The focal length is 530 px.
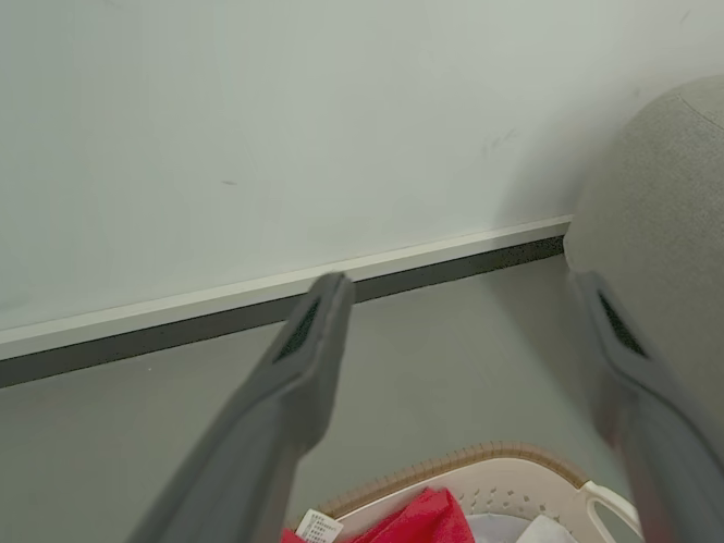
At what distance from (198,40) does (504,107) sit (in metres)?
0.311

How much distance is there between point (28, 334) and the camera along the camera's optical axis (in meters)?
0.542

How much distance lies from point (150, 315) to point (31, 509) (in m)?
0.190

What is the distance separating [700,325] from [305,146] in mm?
394

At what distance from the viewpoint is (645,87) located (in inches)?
23.85

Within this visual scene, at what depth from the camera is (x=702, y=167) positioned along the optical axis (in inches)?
16.07

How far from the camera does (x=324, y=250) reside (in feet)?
2.012

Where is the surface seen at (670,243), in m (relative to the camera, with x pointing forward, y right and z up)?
(0.438, 0.274, 0.025)

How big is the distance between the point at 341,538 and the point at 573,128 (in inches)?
20.16

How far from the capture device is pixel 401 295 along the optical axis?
69.2 centimetres

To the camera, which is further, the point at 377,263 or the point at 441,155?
the point at 377,263

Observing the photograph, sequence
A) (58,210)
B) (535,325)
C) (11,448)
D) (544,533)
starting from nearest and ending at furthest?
1. (544,533)
2. (58,210)
3. (11,448)
4. (535,325)

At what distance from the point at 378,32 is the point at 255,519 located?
461 mm

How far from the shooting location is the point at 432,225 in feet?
2.121

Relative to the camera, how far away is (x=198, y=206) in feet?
1.712

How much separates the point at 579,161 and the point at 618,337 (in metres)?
0.640

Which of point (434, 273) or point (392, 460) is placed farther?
point (434, 273)

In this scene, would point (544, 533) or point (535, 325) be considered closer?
point (544, 533)

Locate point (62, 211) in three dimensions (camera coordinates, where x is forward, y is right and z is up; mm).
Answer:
(482, -248, 51)

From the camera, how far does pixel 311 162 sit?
53.0cm

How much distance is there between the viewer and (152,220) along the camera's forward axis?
0.516 meters

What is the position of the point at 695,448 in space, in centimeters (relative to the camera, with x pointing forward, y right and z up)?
(6.2, 4.2, -2.3)

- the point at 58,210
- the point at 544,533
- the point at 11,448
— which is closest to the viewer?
the point at 544,533
